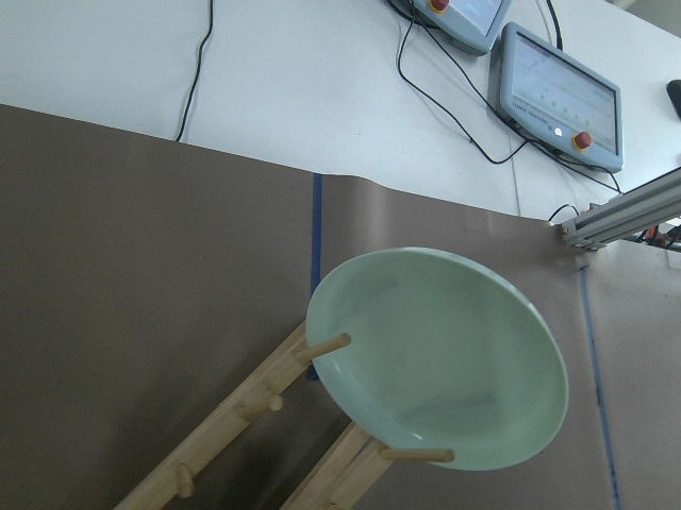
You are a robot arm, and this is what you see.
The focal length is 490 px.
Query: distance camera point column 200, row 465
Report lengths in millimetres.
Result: 367 millimetres
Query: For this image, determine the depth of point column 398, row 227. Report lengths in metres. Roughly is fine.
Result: 0.58 metres
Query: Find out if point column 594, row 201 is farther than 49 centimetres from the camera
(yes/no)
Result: yes
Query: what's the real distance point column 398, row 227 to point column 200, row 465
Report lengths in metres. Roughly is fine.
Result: 0.33 metres
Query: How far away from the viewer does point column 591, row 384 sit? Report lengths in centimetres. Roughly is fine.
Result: 64 centimetres
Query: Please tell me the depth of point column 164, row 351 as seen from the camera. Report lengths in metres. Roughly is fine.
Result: 0.43 metres
